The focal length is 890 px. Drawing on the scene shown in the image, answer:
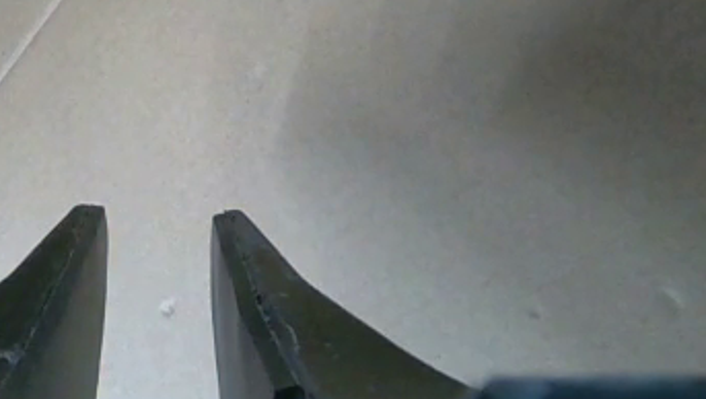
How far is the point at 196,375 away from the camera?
21.8cm

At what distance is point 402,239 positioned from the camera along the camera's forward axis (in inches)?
6.75

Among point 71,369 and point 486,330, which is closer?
point 71,369

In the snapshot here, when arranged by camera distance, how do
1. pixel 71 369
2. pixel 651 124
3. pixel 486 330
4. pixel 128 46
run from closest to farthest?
pixel 71 369 < pixel 651 124 < pixel 486 330 < pixel 128 46

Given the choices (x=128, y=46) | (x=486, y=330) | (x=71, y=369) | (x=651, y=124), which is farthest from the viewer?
(x=128, y=46)

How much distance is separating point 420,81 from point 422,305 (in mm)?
41

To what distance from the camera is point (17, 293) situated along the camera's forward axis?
0.316ft

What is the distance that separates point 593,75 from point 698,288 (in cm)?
3.4

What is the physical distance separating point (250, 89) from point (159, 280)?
0.061 meters

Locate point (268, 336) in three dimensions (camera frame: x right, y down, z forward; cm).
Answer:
(-0.9, 1.4, 9.1)

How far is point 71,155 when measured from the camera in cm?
23.5

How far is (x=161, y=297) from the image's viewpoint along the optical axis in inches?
8.72

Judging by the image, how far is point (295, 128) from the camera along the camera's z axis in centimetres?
18.3

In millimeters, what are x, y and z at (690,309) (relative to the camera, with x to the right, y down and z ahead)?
(47, 15, 143)

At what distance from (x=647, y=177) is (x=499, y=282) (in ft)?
0.103

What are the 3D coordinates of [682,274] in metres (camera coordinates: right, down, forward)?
(0.046, 0.010, 0.142)

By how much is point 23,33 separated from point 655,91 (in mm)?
172

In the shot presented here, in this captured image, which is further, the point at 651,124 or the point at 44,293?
the point at 651,124

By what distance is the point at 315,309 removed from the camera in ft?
0.324

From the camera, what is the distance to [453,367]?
170mm

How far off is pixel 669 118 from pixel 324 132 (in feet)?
0.211

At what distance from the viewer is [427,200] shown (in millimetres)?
166
